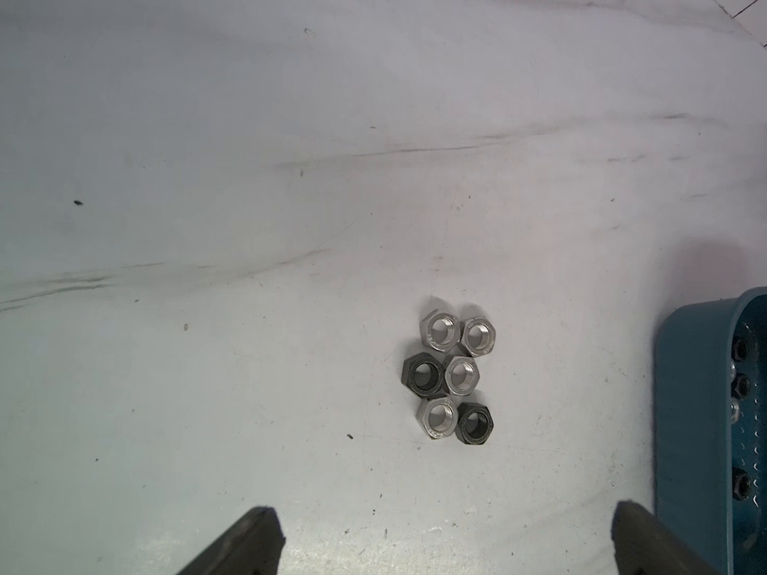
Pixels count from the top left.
Query: hmm, the teal storage box at [750, 477]... left of my hand or right?
a: right
b: left
Result: a
Query: How far apart are the fingertips and the black nut at [423, 374]?
a: 8.8 cm
b: 3.9 cm
c: 5.9 cm
d: 13.1 cm
Result: d
Query: how far forward must the claw go to be level with the teal storage box at [750, 477]
a: 35.0 cm
b: 17.3 cm
c: 71.0 cm
Result: b
Query: Distance between end-effector fingertips and the shiny hexagonal nut at [437, 411]?
a: 8.1 cm
b: 13.3 cm
c: 5.0 cm
Result: b
